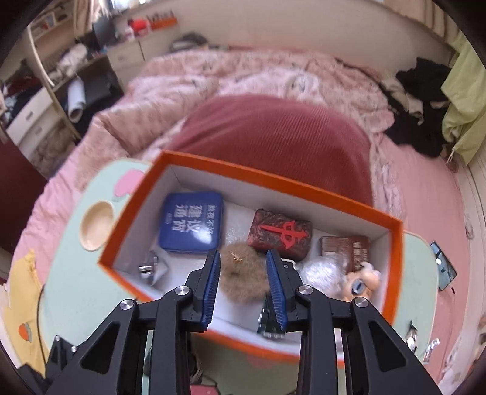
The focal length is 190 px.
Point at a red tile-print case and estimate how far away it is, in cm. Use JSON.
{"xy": [279, 234], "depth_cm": 17.7}
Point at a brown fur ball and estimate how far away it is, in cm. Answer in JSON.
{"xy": [243, 273], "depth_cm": 16.9}
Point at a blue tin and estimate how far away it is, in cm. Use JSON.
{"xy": [191, 225], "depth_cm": 19.0}
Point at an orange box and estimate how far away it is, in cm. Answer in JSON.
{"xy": [273, 179], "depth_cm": 16.8}
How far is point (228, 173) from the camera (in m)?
0.182
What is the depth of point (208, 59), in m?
0.578
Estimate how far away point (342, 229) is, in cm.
18.0
